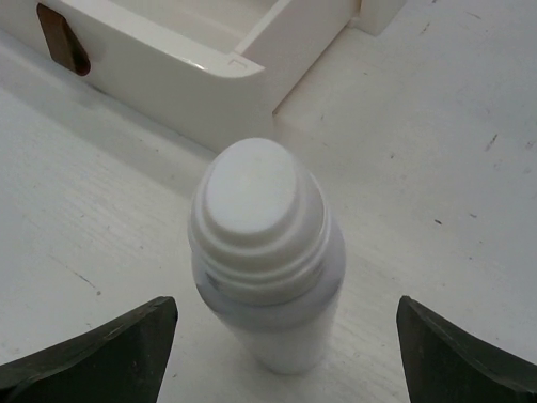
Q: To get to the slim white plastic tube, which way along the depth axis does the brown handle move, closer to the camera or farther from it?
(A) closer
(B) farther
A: A
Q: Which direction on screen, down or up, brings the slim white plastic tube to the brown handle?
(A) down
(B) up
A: B
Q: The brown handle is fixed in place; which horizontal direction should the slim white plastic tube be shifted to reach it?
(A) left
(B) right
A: A
